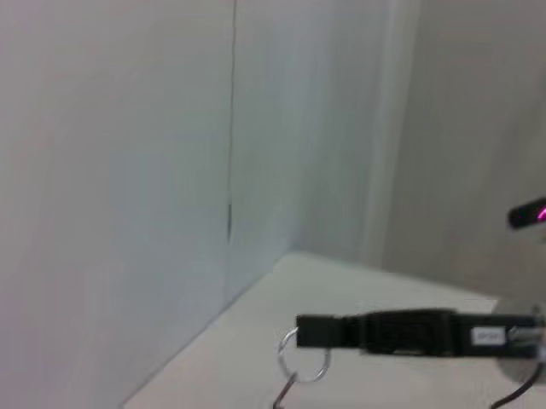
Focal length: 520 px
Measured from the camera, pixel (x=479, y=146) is 146.3 cm away.
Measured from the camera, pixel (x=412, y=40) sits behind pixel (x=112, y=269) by 96.1 cm.
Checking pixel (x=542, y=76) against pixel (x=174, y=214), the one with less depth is pixel (x=174, y=214).
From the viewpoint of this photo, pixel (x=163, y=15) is 43.0 cm away.
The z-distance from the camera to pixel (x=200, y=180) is 53.7 cm.
